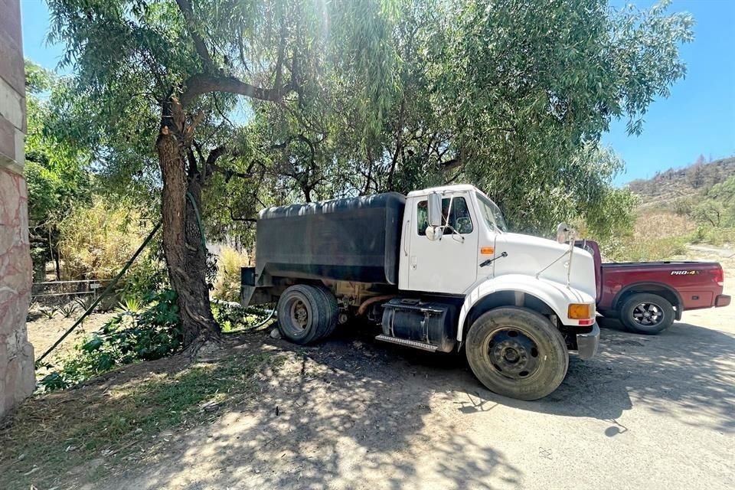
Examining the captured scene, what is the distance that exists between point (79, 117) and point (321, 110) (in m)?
3.85

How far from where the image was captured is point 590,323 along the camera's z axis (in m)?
3.43

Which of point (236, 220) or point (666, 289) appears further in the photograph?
point (236, 220)

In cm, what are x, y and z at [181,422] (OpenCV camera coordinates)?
(-176, 168, 308)

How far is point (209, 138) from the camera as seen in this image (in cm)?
745

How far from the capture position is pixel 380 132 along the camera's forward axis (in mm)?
5945

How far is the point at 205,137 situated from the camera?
736 centimetres

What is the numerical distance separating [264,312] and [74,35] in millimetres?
5844

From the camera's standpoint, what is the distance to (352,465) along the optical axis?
2.47 m

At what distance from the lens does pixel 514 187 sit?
727 centimetres

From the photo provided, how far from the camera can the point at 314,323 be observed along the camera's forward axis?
207 inches

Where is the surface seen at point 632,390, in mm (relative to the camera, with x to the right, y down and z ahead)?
(3061, 1688, 3766)

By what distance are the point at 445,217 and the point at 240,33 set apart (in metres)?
3.96

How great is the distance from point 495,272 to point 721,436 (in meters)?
2.33

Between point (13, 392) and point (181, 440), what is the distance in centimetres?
179

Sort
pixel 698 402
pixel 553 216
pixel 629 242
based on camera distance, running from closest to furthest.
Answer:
pixel 698 402
pixel 553 216
pixel 629 242

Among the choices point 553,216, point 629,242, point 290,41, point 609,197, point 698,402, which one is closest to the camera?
point 698,402

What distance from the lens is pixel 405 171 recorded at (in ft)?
25.5

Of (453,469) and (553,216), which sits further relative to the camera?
(553,216)

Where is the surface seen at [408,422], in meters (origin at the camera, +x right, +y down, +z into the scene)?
(0.39, 1.69, 3.10)

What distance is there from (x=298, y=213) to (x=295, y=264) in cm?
88

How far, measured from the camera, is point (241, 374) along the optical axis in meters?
4.17

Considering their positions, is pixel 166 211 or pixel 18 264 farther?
pixel 166 211
